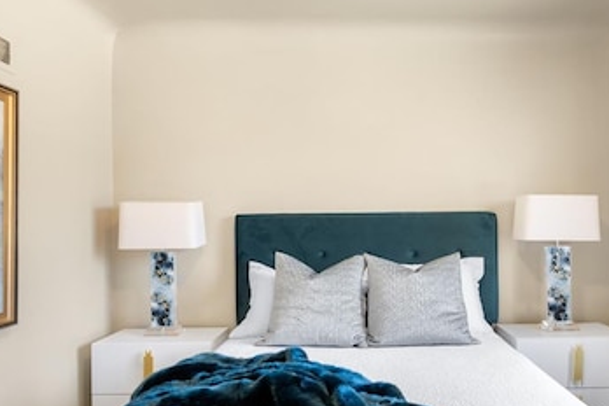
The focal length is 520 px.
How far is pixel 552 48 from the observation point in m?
3.22

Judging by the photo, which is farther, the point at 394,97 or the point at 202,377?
the point at 394,97

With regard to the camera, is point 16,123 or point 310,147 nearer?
point 16,123

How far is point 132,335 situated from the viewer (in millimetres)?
3150

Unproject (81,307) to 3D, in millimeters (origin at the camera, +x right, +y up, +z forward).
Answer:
(-1238, -596, 3082)

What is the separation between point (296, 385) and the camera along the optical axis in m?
1.50

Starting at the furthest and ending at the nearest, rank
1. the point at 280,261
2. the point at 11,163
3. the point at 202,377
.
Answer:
the point at 280,261, the point at 11,163, the point at 202,377

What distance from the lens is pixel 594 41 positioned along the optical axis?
3202 millimetres

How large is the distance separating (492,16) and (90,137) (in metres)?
2.52

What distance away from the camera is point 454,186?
3.25m

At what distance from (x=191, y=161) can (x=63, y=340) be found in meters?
1.26

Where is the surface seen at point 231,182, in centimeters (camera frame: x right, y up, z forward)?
(-44, 12, 340)

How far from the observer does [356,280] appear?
2.78 metres

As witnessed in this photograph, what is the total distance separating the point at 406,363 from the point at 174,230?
1.53 metres

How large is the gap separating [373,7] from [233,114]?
1089 mm

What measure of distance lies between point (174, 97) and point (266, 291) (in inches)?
55.1

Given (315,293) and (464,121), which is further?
(464,121)

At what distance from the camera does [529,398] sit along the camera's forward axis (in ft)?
5.48

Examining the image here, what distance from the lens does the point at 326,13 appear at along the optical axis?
317 cm

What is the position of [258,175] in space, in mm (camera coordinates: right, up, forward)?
(-278, 167, 3390)

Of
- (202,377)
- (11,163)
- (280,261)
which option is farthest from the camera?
(280,261)

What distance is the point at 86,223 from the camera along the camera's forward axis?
10.4 ft

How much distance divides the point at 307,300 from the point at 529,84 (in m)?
1.99
